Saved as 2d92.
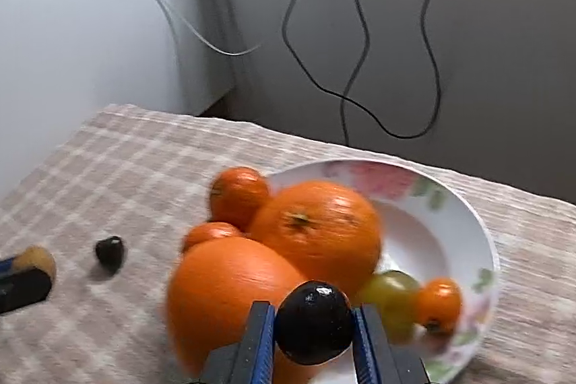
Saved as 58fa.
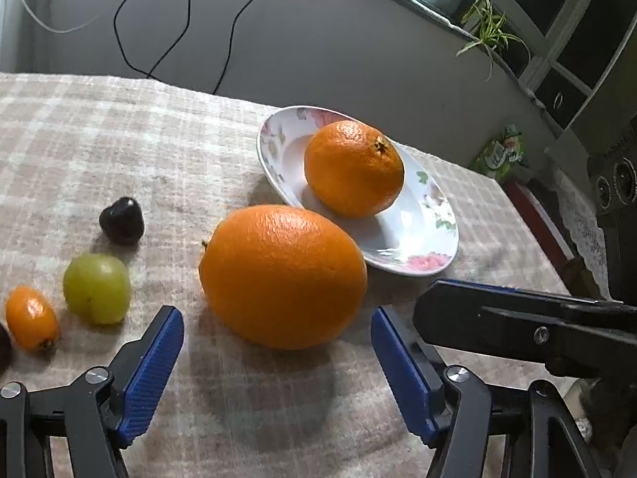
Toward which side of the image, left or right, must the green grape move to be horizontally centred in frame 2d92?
left
